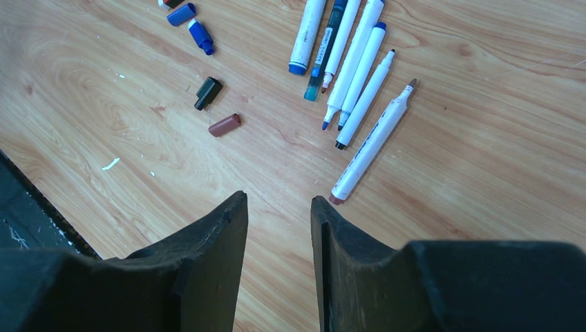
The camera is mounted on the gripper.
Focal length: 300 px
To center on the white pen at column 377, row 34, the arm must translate right.
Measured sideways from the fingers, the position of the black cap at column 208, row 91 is 7 centimetres to the left.
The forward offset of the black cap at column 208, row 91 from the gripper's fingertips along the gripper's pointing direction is 15 centimetres.
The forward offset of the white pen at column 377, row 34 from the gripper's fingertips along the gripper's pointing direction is 14 centimetres.
